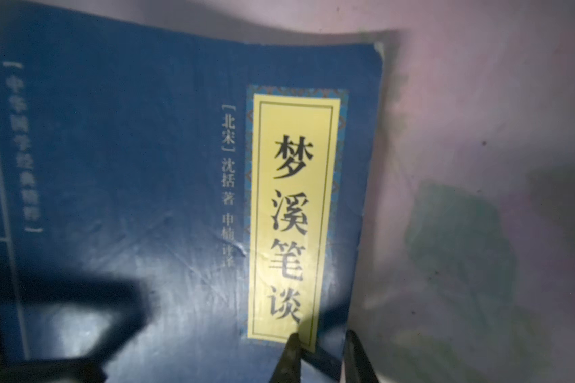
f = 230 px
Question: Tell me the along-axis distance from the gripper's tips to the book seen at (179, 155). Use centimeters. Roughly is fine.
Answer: 2

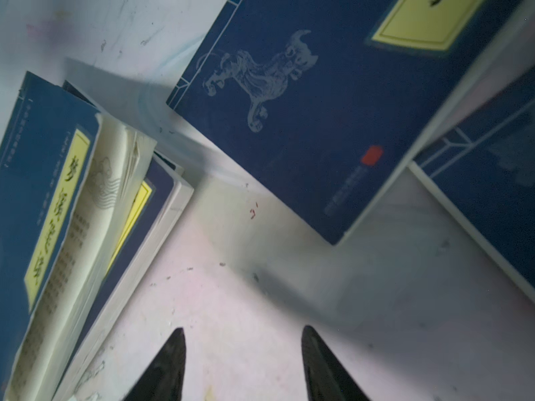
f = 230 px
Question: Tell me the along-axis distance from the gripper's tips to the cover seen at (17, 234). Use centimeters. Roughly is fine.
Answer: 6

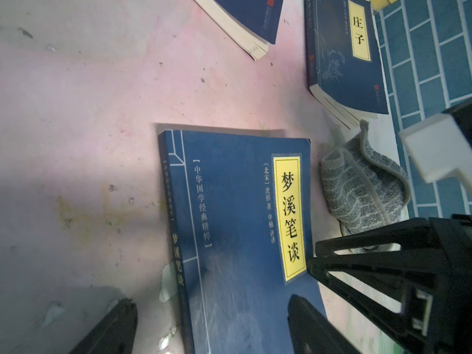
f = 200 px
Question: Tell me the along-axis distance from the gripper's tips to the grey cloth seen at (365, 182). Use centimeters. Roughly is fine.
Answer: 15

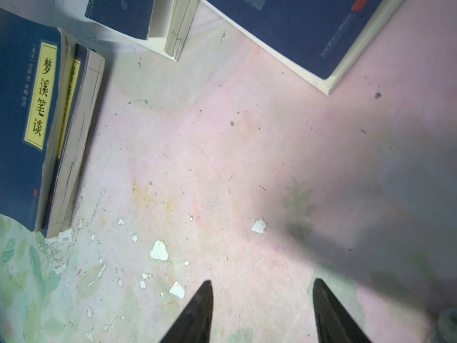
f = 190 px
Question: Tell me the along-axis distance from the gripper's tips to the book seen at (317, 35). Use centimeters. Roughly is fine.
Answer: 7

